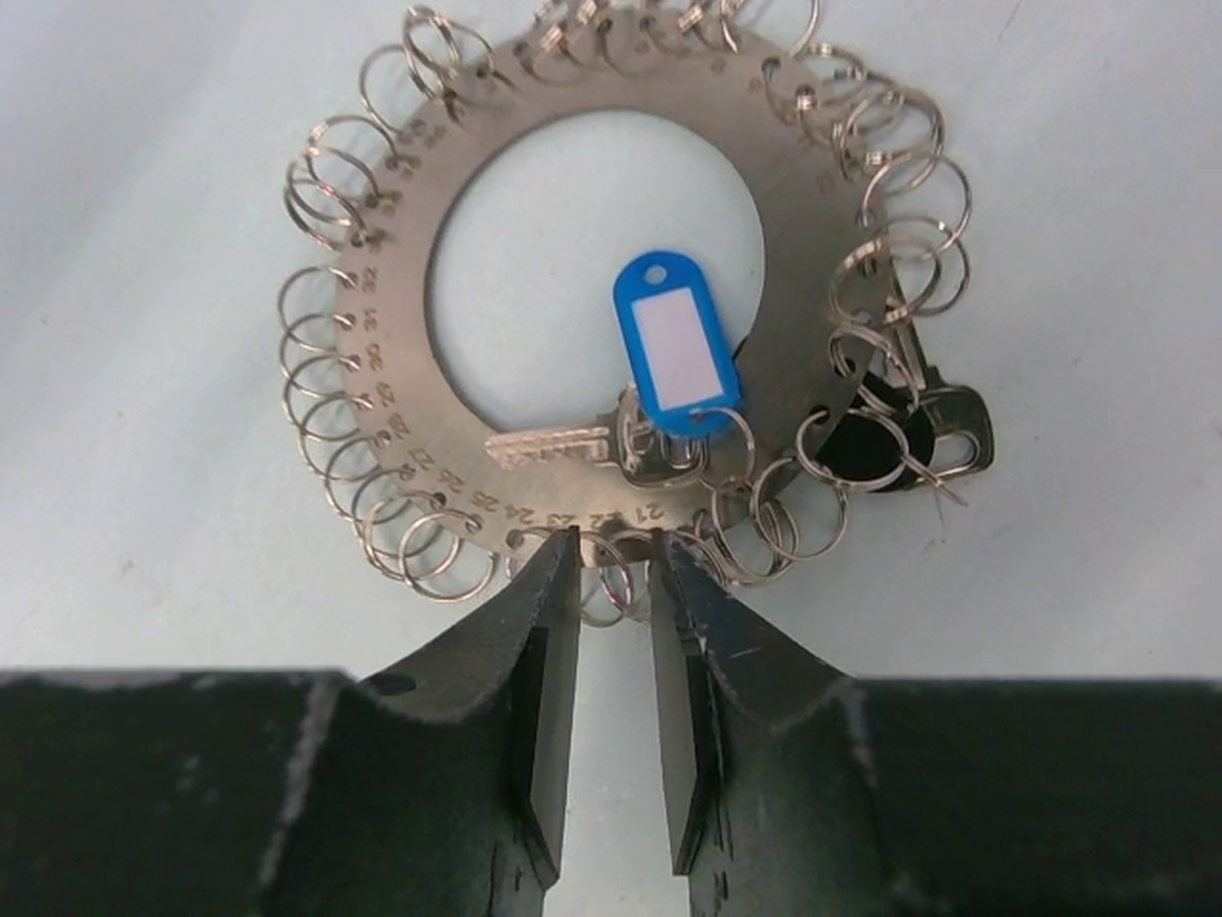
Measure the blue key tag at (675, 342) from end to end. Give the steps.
Physical span ~ 4.7 cm
Edges: (651, 252), (701, 436)
Span in the image = sqrt((701 - 651)**2 + (436 - 252)**2) = 191 px
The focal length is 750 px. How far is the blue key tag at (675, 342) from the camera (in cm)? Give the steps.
Distance from the camera = focal length * physical span / span in the image = 750 * 4.7 / 191 = 18.5 cm
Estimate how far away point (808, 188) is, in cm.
17.4
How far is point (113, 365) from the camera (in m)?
0.218
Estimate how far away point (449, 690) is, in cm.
7.4
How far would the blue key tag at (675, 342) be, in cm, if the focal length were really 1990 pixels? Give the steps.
Distance from the camera = focal length * physical span / span in the image = 1990 * 4.7 / 191 = 49.0 cm
